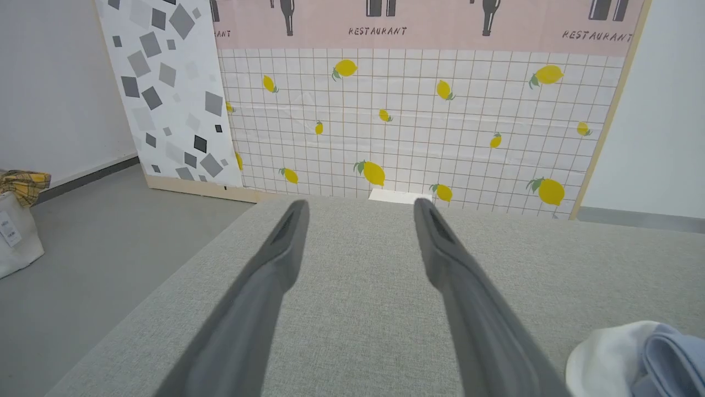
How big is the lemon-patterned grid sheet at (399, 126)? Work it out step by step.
Real size ~ 123.9 cm
Edge pixels: (230, 117), (598, 137)
Apparent size = sqrt((598 - 230)**2 + (137 - 117)**2) = 369 px
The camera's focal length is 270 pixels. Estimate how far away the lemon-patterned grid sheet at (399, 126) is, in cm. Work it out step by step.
Distance = focal length * real size / apparent size = 270 * 123.9 / 369 = 90.7 cm
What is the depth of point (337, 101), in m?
0.912
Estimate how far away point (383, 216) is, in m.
0.426
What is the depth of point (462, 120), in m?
0.847
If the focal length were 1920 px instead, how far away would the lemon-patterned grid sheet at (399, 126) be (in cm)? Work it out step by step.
Distance = focal length * real size / apparent size = 1920 * 123.9 / 369 = 644.7 cm
